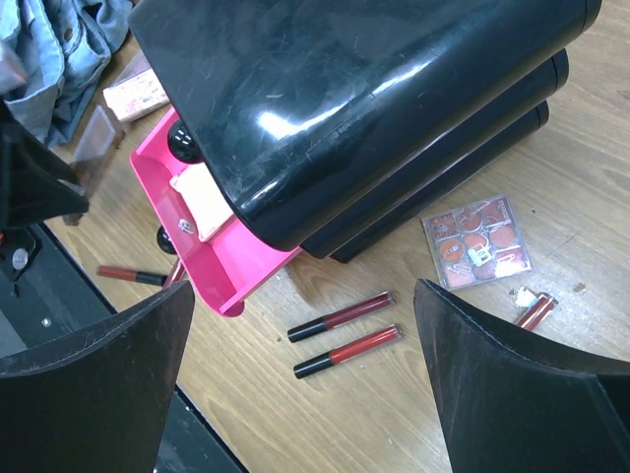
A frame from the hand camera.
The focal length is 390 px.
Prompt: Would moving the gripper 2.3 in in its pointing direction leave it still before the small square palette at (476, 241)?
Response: Yes.

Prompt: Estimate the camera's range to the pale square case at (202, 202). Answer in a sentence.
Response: The pale square case at (202, 202) has a depth from the camera of 13.1 in.

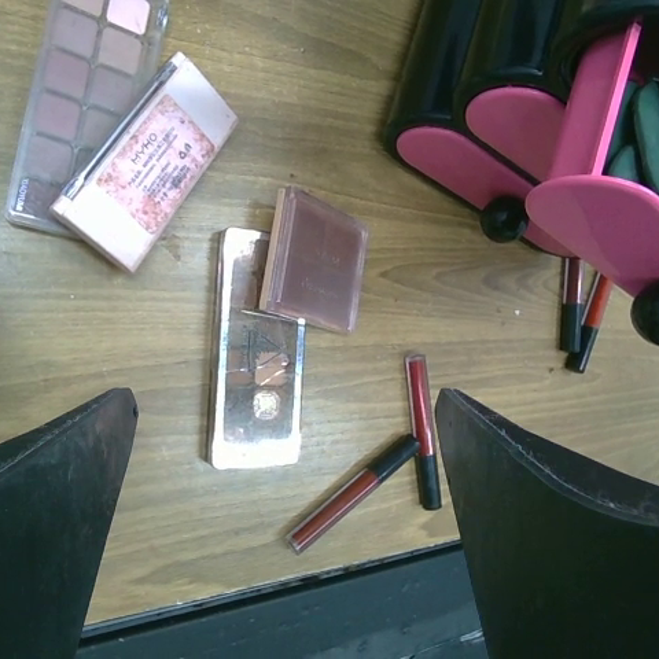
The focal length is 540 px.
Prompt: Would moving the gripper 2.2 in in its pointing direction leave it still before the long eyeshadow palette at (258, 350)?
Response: Yes.

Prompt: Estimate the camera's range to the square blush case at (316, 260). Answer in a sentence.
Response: The square blush case at (316, 260) has a depth from the camera of 11.7 in.

